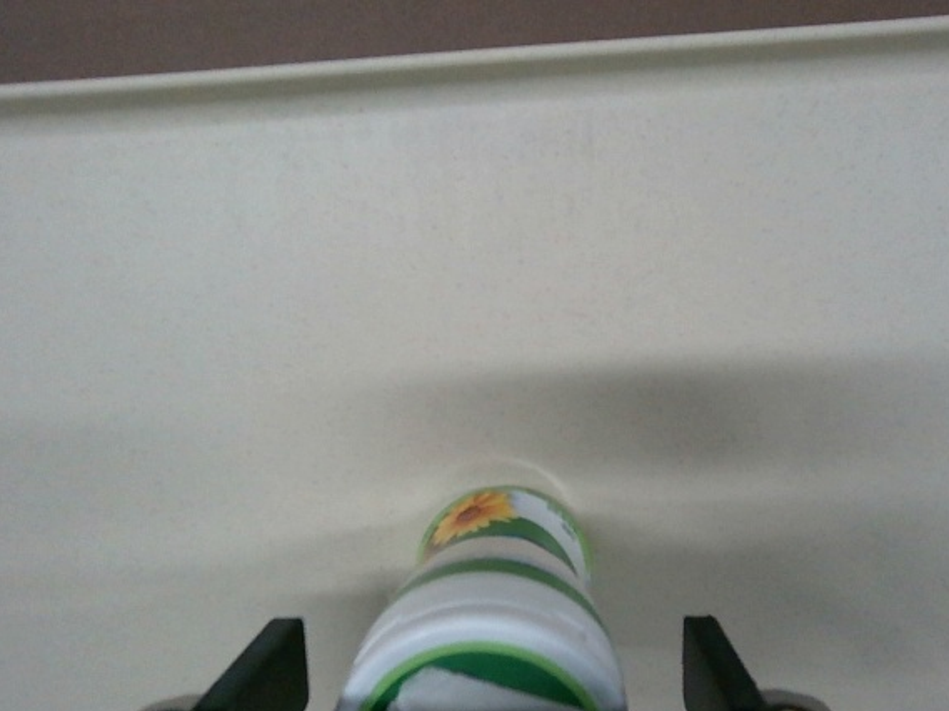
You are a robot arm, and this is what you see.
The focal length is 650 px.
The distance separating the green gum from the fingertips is 45mm.
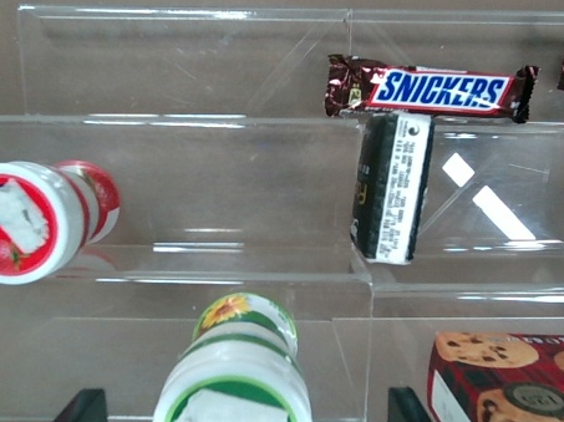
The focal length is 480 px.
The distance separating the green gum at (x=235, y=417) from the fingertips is 10mm.
